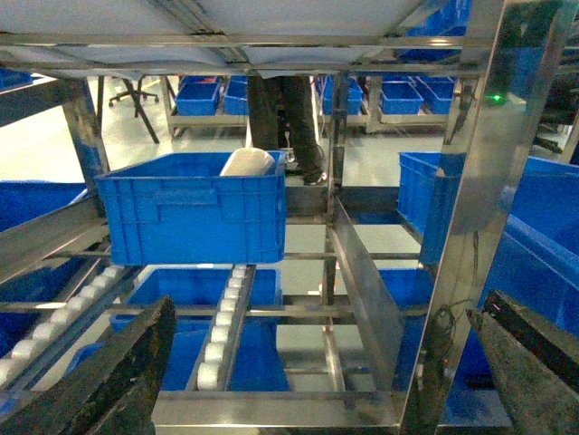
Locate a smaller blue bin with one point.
(189, 214)
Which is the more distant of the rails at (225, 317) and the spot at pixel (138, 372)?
The rails at (225, 317).
